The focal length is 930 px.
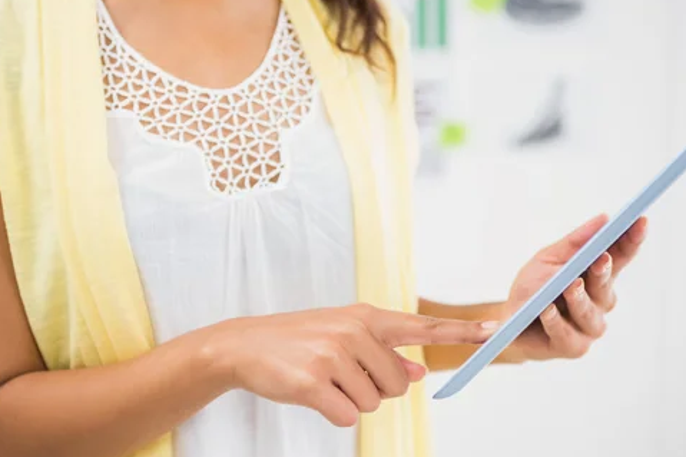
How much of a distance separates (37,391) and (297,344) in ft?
0.68

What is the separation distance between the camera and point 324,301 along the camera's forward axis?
724 millimetres

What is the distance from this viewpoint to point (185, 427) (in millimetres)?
699

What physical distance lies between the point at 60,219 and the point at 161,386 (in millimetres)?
140

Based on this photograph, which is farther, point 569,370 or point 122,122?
point 569,370

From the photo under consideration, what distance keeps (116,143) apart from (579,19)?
3.66 ft

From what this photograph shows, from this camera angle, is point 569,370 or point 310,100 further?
point 569,370

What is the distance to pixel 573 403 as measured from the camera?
1628 millimetres

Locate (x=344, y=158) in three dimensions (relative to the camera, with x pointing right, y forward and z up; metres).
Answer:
(0.00, 0.72, 0.05)

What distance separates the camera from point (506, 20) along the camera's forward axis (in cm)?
159

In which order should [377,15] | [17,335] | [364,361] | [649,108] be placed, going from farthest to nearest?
[649,108] → [377,15] → [17,335] → [364,361]

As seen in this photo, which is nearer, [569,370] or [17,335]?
[17,335]

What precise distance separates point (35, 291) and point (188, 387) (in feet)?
0.49

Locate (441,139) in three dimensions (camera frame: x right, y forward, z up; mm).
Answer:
(170, 1607, 153)

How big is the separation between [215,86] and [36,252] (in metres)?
0.19

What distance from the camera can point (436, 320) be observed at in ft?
1.85

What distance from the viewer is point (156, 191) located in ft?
2.22

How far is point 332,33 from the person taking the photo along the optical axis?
0.79 metres

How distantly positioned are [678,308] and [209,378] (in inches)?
48.5

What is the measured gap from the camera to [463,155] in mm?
1613

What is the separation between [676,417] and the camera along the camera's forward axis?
1628 mm

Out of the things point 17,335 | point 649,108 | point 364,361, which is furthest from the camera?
point 649,108

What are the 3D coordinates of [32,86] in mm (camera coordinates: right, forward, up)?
(-225, 673, 103)
